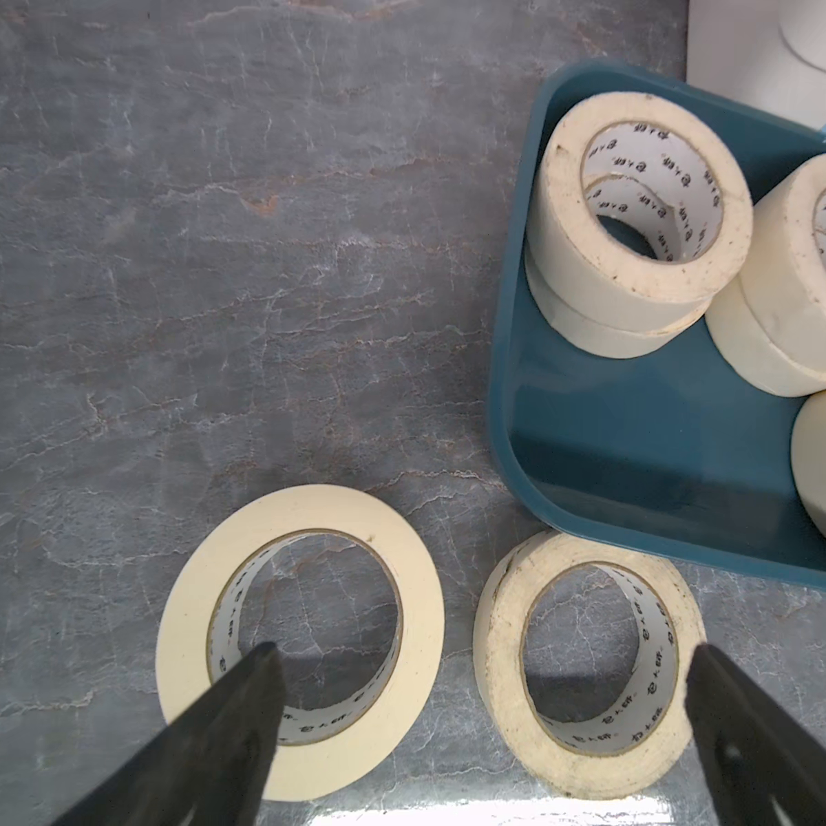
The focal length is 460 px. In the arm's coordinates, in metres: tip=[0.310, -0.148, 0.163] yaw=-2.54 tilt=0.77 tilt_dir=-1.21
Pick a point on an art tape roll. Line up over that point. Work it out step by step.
Art tape roll: pixel (334, 741)
Where the gripper would land: (420, 602)
Error right in the picture ≈ -0.034 m
Error up in the picture ≈ -0.049 m
Picture right, in the arm's axes = (cos(yaw), sin(yaw)) = (cos(-2.54), sin(-2.54)) = (-0.824, -0.566)
Picture up, in the arm's axes = (-sin(yaw), cos(yaw)) = (0.566, -0.824)
Move = error right × picture right + error up × picture up = -0.034 × (-0.824, -0.566) + (-0.049) × (0.566, -0.824) = (0.000, 0.060) m
New position = tip + move = (0.310, -0.148) + (0.000, 0.060) = (0.310, -0.088) m
Length of the move = √(0.000² + 0.060²) = 0.060 m
Lined up to begin with (within 0.02 m)? 0.060 ≥ 0.02, so no
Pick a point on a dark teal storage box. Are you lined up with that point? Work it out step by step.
Dark teal storage box: pixel (641, 451)
Where the gripper would land: (420, 602)
Error right in the picture ≈ 0.136 m
Error up in the picture ≈ 0.075 m
Picture right, in the arm's axes = (cos(yaw), sin(yaw)) = (cos(-2.54), sin(-2.54)) = (-0.824, -0.566)
Picture up, in the arm's axes = (-sin(yaw), cos(yaw)) = (0.566, -0.824)
Move = error right × picture right + error up × picture up = 0.136 × (-0.824, -0.566) + 0.075 × (0.566, -0.824) = (-0.070, -0.139) m
New position = tip + move = (0.310, -0.148) + (-0.070, -0.139) = (0.240, -0.287) m
Length of the move = √((-0.070)² + (-0.139)²) = 0.156 m
Lined up (within 0.02 m)? 0.156 ≥ 0.02, so no
